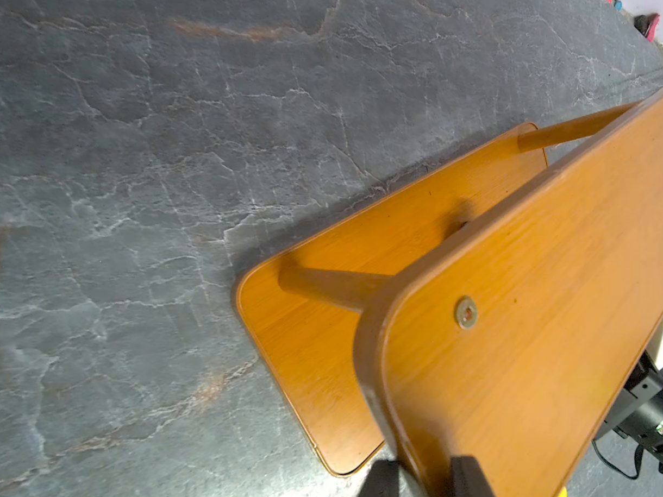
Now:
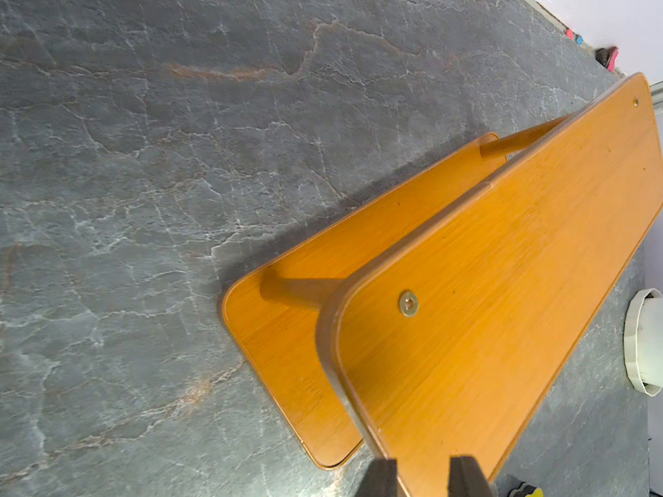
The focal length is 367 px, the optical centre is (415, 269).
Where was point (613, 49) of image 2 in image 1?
[654, 16]
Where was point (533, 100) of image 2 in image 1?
[570, 71]
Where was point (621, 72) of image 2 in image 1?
[660, 43]
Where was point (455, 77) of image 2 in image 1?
[488, 44]
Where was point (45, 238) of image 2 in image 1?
[38, 218]
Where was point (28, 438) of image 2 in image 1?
[26, 441]
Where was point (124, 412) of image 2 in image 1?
[131, 411]
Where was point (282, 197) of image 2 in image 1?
[301, 175]
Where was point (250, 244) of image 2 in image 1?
[266, 227]
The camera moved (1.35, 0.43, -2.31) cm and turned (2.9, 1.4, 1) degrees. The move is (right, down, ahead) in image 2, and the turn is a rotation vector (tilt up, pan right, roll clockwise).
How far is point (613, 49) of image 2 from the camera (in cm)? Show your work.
Match in image 1: (654, 16)
Lens distortion: small, but non-square pixels can throw off triangulation
Estimated depth ≈ 56.7 cm
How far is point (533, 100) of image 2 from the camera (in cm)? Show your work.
Match in image 1: (570, 71)
Lens distortion: small, but non-square pixels can throw off triangulation
Estimated depth ≈ 42.6 cm
